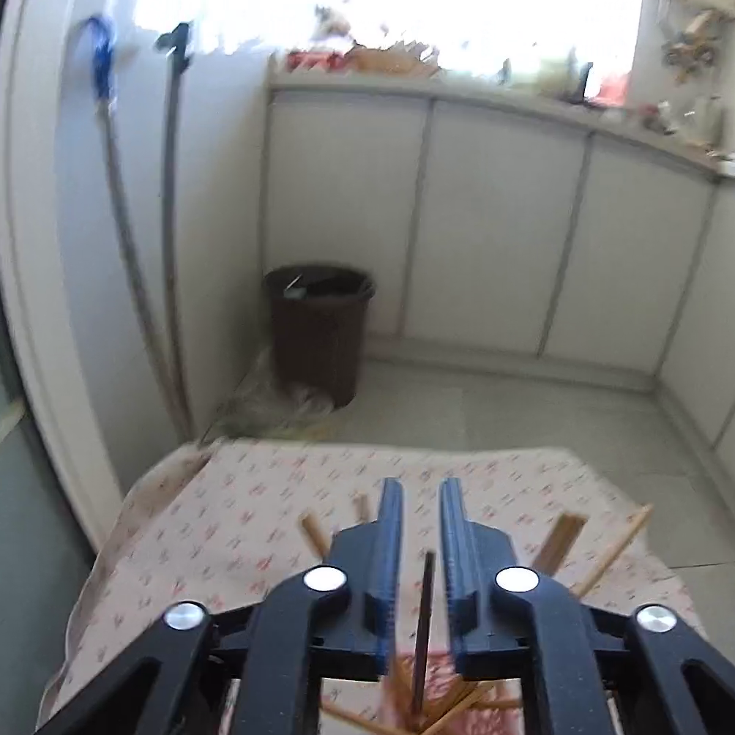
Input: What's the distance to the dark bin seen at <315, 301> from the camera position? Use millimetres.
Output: It's roughly 897 millimetres from the lens.
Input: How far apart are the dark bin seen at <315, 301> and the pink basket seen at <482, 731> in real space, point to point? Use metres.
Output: Around 0.821 metres, point to point.
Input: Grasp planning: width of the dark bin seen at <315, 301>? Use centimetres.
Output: 21.0 centimetres or so.
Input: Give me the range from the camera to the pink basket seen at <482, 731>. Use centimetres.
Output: Somewhere near 21.9 centimetres.
